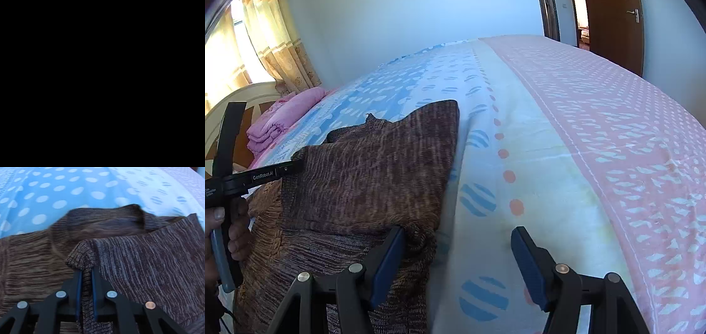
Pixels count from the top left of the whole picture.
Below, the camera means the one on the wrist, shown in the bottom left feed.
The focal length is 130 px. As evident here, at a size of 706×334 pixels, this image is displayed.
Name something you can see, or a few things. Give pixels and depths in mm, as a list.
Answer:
- brown knitted sweater (11,262): 158 mm
- bed (68,180): 303 mm

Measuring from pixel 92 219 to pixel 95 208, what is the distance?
0.098 ft

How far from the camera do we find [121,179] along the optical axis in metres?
0.298

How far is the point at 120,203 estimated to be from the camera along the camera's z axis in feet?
0.781

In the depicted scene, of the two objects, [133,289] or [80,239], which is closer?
[133,289]

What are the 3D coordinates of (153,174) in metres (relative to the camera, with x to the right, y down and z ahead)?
(0.181, -0.241, 0.338)

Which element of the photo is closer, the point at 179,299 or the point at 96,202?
the point at 179,299

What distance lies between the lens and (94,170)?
1.098 feet

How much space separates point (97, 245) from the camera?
151mm

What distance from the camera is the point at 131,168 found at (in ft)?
1.164

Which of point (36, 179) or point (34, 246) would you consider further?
point (36, 179)

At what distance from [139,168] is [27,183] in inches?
15.29

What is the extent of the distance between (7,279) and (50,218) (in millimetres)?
138

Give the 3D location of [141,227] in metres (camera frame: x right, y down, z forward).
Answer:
(0.062, -0.035, 0.193)

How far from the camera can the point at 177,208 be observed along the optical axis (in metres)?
0.243

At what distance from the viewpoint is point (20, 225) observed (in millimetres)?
207

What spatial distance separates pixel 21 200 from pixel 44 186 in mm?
77

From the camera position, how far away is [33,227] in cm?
20.6
